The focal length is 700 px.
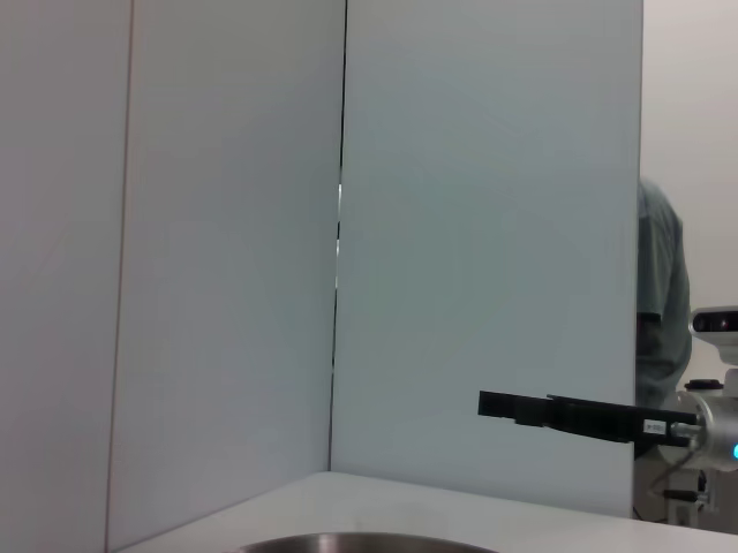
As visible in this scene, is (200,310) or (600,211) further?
(600,211)

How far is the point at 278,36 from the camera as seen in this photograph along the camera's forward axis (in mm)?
894

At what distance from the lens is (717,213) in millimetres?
2161

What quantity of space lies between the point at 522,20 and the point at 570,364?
1.493 ft

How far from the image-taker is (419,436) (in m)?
0.945

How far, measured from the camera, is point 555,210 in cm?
89.4

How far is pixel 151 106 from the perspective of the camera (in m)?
0.691

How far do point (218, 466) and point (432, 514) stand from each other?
0.247 metres

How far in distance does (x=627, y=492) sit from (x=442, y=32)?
646 mm

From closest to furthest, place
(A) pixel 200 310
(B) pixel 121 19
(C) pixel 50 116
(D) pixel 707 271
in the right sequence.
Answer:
(C) pixel 50 116, (B) pixel 121 19, (A) pixel 200 310, (D) pixel 707 271

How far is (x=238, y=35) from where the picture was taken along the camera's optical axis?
0.819 m

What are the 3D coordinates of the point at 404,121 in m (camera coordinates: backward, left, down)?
(-0.997, -0.061, -0.224)

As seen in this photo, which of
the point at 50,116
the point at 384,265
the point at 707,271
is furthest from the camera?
the point at 707,271

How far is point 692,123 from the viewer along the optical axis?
7.179 feet

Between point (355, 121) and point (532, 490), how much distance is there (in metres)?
0.563

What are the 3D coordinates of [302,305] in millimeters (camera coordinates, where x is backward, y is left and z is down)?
(-936, 78, 36)

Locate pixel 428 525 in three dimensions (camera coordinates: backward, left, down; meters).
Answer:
(-0.755, -0.072, 0.264)

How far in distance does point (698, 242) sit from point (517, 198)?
1511 millimetres

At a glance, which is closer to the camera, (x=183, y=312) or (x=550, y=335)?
(x=183, y=312)

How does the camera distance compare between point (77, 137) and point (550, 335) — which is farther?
point (550, 335)

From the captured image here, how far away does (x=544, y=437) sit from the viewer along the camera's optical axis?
877 millimetres

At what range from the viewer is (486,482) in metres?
0.901

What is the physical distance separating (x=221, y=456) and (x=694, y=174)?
6.244 ft
